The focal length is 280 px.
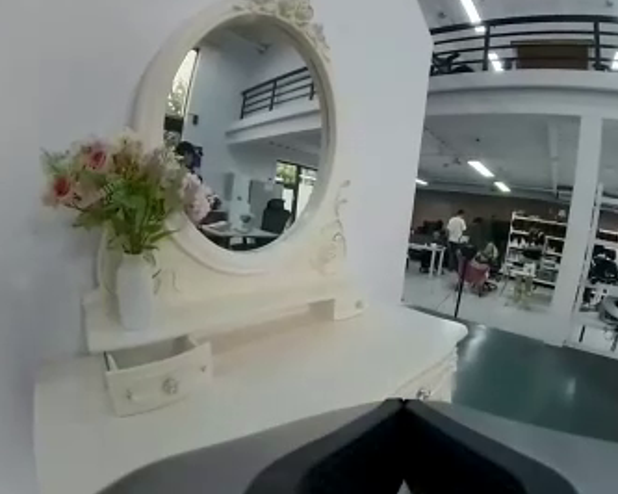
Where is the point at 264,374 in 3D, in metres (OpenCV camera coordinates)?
(-0.093, 0.238, 0.518)

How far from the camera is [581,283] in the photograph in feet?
6.139

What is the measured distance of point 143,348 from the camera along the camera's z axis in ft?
1.450

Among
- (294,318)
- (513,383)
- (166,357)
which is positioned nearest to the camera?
(166,357)

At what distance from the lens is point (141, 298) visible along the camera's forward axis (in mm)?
460

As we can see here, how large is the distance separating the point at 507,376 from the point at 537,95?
2.738 metres

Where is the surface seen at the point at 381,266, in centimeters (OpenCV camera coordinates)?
(29.8, 8.0, 114.1)

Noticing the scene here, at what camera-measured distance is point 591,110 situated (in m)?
1.625

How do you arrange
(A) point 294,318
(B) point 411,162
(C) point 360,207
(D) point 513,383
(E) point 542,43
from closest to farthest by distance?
1. (A) point 294,318
2. (C) point 360,207
3. (B) point 411,162
4. (D) point 513,383
5. (E) point 542,43

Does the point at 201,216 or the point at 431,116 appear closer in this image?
the point at 201,216

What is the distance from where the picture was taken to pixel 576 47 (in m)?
1.751

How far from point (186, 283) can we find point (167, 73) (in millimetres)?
413

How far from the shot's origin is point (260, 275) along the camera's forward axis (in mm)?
733

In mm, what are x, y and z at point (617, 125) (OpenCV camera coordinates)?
(2798, -1310, 1529)

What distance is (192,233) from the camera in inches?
23.30

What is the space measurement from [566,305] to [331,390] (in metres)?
2.887

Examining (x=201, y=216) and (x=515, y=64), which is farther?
(x=515, y=64)

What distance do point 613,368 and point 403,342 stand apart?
9.048 feet

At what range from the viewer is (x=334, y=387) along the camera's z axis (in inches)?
19.00

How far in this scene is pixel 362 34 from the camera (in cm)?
81.1

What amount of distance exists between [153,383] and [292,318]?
1.460 feet

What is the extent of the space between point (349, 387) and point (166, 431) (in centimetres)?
31.2

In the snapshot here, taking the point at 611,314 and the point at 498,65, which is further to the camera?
the point at 498,65
